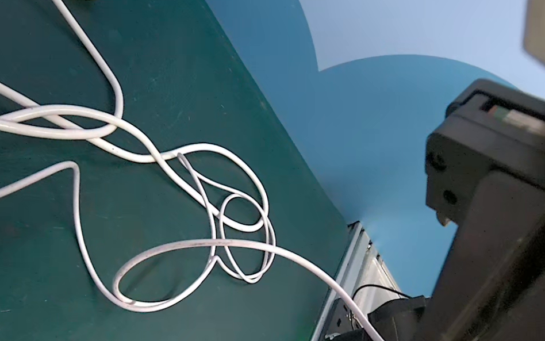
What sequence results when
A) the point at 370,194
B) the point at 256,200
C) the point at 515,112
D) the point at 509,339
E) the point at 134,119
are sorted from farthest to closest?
the point at 370,194, the point at 256,200, the point at 134,119, the point at 515,112, the point at 509,339

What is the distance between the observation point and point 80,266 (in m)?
0.29

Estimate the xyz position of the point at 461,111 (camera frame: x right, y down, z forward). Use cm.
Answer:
(6.2, -1.6, 13.5)

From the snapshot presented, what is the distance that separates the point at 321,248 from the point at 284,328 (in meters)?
0.17

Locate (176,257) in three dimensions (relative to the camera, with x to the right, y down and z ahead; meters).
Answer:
(-0.093, 0.079, 0.361)

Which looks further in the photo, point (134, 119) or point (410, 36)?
point (410, 36)

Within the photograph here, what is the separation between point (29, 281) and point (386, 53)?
0.53 meters

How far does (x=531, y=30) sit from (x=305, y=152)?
23.61 inches

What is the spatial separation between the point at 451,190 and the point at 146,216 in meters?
0.28

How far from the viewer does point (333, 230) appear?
629mm

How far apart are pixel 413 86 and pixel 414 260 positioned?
11.07 inches

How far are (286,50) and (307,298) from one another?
354 millimetres

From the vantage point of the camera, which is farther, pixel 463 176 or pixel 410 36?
pixel 410 36

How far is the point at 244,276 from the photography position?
0.41 meters

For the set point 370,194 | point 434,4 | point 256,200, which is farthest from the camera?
point 370,194

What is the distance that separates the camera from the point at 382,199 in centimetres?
67.1

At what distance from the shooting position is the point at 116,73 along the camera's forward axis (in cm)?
41.6

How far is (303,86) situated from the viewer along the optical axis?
648 mm

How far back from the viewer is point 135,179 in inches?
14.49

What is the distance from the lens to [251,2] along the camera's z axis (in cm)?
63.3

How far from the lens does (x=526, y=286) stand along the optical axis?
11.0 centimetres

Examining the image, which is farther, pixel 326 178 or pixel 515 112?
pixel 326 178

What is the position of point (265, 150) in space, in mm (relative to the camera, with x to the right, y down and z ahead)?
(-11, -20, 574)
